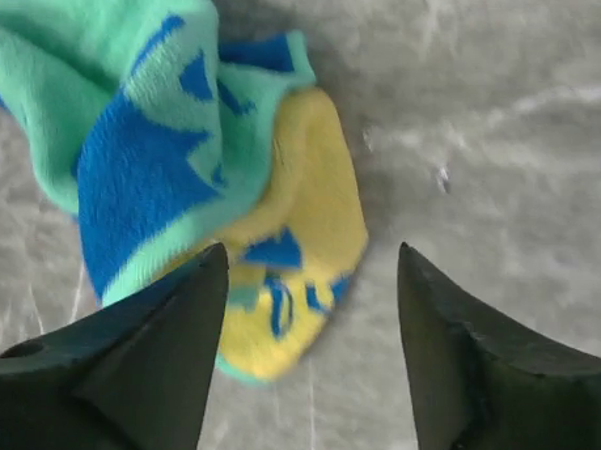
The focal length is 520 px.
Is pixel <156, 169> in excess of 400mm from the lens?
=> No.
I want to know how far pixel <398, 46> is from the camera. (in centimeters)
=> Pixel <398, 46> sits 20.1cm from the camera.
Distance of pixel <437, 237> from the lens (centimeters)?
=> Pixel <437, 237> appears at a camera distance of 22.9cm.
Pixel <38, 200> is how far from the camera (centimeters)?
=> From where the picture was taken, pixel <38, 200> is about 32.3cm away.
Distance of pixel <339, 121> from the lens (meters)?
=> Pixel <339, 121> appears at a camera distance of 0.224m.
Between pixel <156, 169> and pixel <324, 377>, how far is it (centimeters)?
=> The distance separating pixel <324, 377> and pixel <156, 169> is roughly 18.0cm.
